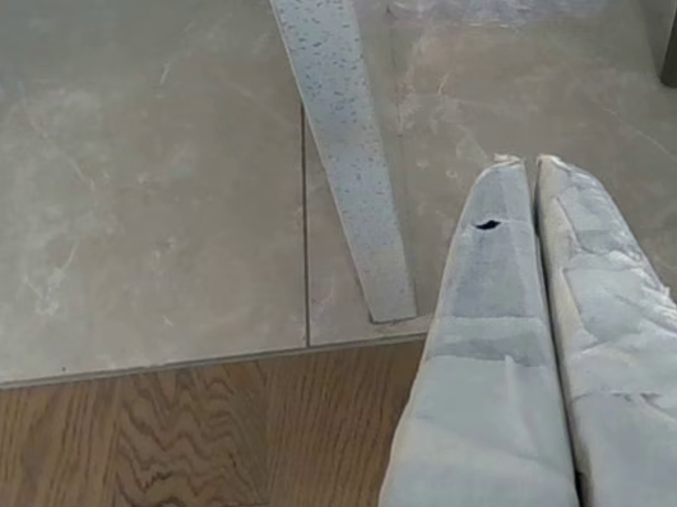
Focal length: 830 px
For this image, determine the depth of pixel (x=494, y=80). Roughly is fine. 89 cm
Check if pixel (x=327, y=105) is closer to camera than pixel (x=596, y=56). Yes
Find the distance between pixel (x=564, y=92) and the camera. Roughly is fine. 87 cm
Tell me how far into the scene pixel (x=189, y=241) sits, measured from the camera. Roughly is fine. 84 cm
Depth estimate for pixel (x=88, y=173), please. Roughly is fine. 90 cm
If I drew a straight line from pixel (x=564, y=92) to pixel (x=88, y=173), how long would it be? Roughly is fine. 50 cm
